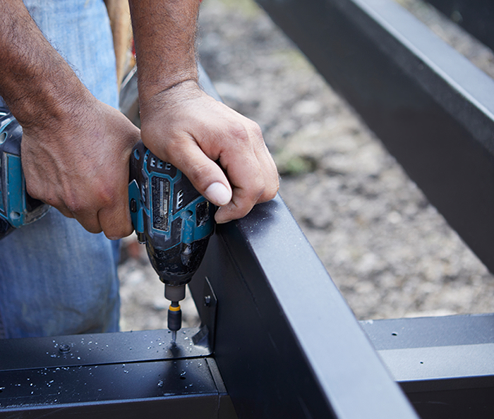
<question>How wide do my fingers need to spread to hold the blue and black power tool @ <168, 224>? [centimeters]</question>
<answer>About 6.8 cm</answer>
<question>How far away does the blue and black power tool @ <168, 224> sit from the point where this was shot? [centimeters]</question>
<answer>About 66.6 cm</answer>
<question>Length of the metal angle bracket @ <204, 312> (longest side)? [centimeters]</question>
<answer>About 7.1 cm</answer>
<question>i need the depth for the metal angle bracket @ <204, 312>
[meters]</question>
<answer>About 0.765 m</answer>
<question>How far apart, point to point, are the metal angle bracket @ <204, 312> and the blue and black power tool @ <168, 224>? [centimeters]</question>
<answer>About 13.4 cm</answer>
